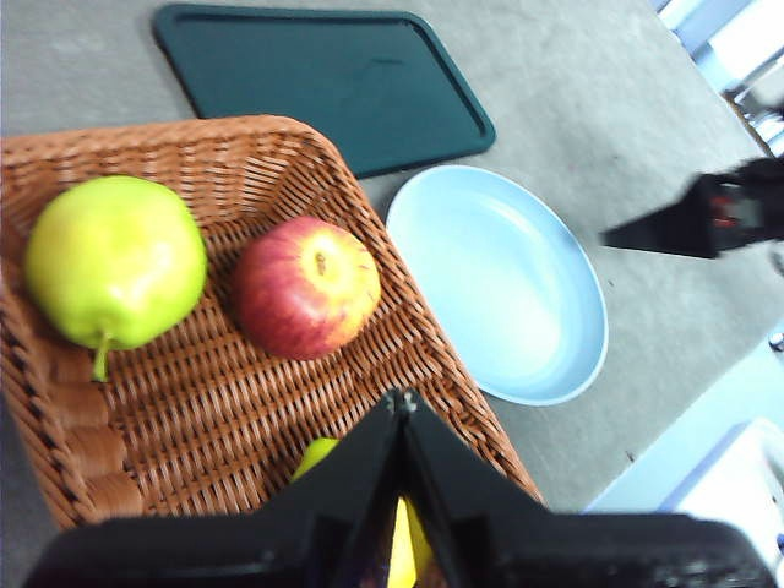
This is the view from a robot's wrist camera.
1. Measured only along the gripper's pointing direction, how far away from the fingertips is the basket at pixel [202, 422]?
127 mm.
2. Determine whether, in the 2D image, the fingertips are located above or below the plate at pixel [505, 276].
Below.
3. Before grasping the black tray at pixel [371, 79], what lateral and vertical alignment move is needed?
Left: 26 mm / up: 78 mm.
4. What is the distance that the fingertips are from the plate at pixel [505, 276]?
337 mm.
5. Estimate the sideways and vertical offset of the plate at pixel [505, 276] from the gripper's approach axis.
Right: 85 mm / down: 73 mm.
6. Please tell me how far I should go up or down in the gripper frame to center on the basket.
Down: 88 mm.
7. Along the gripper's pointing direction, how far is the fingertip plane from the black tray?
403 mm.
